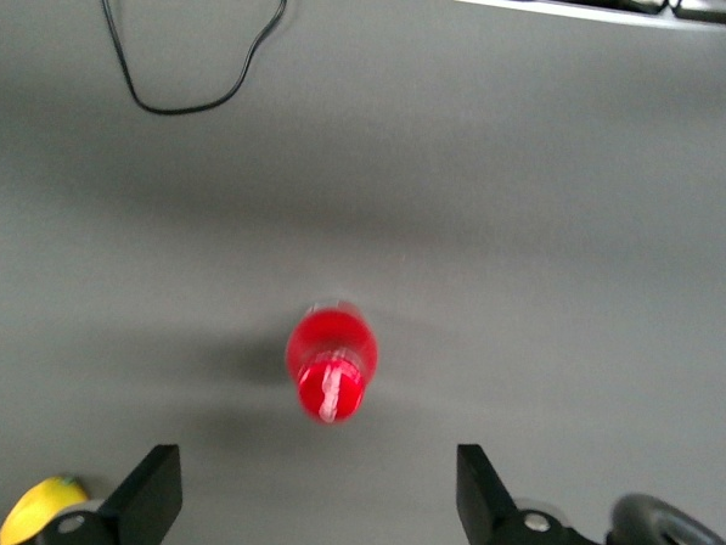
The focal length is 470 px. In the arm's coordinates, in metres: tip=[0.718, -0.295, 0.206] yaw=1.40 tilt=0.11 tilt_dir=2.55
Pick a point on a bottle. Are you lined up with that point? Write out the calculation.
Bottle: at (338, 377)
Going straight down, the gripper lands at: (316, 406)
Gap right in the picture: about 0.011 m
Gap up in the picture: about 0.013 m
Picture right, in the arm's axes = (cos(yaw), sin(yaw)) = (cos(1.40), sin(1.40)) = (0.170, 0.985)
Picture up, in the arm's axes = (-sin(yaw), cos(yaw)) = (-0.985, 0.170)
Move = gap right * picture right + gap up * picture up = 0.011 * (0.170, 0.985) + 0.013 * (-0.985, 0.170) = (-0.011, 0.013) m
New position = tip + move = (0.718, -0.295) + (-0.011, 0.013) = (0.707, -0.282) m
Distance to move = sqrt((-0.011)^2 + 0.013^2) = 0.017 m
Lined up (within 0.02 m)? 0.017 < 0.02, so yes
